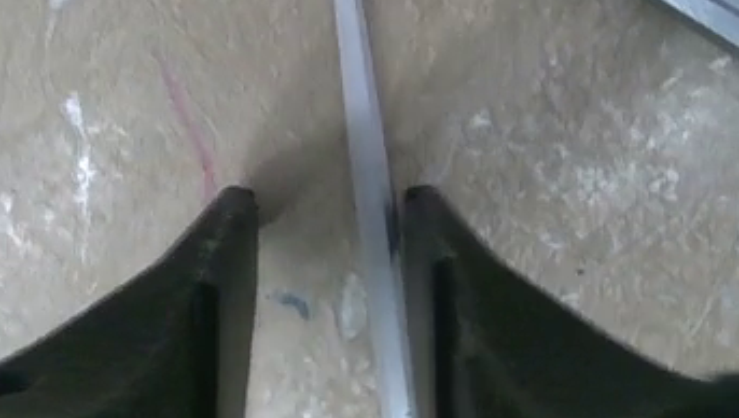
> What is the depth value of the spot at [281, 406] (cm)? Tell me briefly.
It's about 16.8 centimeters away.
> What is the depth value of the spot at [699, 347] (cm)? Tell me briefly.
It's about 16.5 centimeters away.
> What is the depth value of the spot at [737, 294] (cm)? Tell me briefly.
It's about 16.1 centimeters away.
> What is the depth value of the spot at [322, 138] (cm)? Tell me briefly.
It's about 14.9 centimeters away.
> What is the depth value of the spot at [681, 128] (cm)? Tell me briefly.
It's about 15.0 centimeters away.
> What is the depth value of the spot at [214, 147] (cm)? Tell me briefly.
It's about 15.0 centimeters away.
